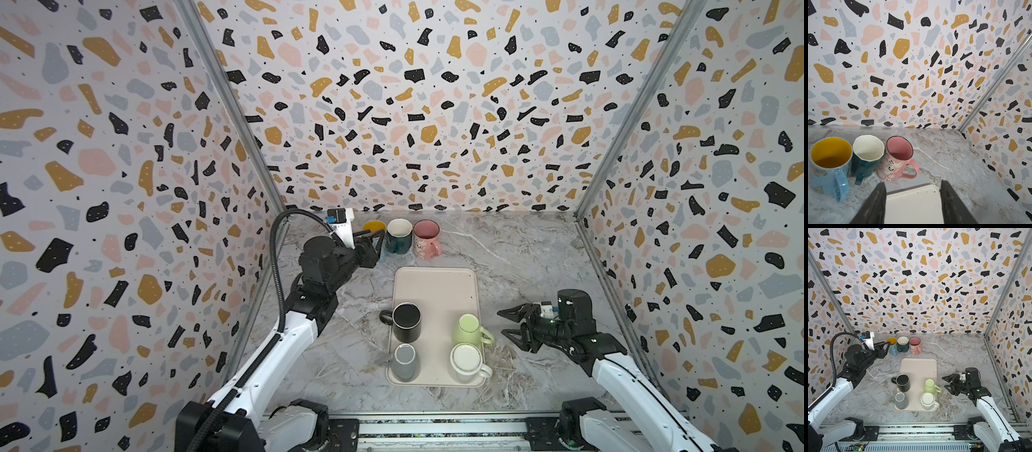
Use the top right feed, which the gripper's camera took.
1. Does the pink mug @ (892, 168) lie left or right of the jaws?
left
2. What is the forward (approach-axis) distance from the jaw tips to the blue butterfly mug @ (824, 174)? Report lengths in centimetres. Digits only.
12.9
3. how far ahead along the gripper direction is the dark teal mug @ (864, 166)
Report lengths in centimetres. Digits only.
17.6
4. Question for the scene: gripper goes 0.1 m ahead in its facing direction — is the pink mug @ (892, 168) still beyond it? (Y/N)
Y
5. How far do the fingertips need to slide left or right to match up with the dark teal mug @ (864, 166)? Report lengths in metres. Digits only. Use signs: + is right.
-0.124
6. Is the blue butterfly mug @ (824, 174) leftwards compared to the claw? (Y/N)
Y
